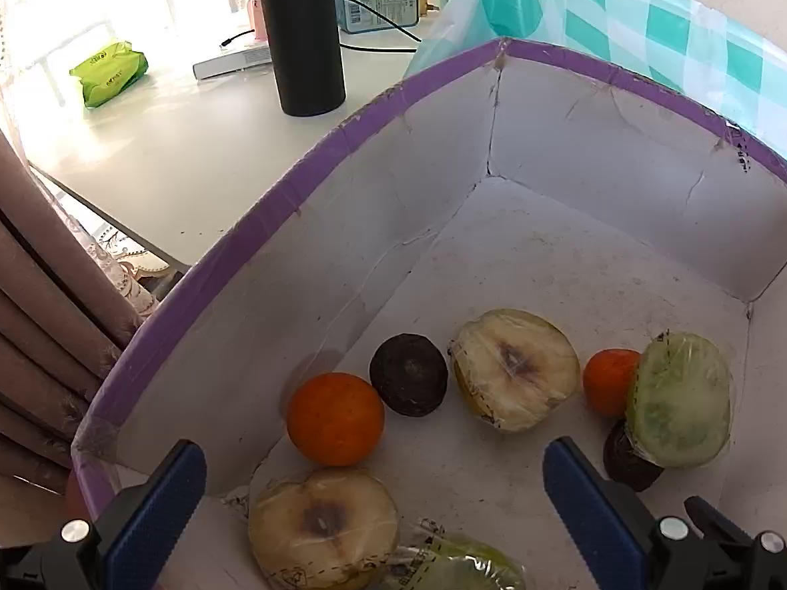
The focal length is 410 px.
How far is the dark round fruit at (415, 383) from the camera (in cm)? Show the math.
Real size ≈ 4.2 cm
Endpoints: (386, 341), (435, 410)
Size in pixels = √((435 - 386)² + (410 - 341)²) = 85 px
Depth = focal length × real size / size in pixels = 410 × 4.2 / 85 = 20.3 cm
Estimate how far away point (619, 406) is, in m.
0.18
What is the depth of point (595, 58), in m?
0.18
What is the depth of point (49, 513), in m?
0.51
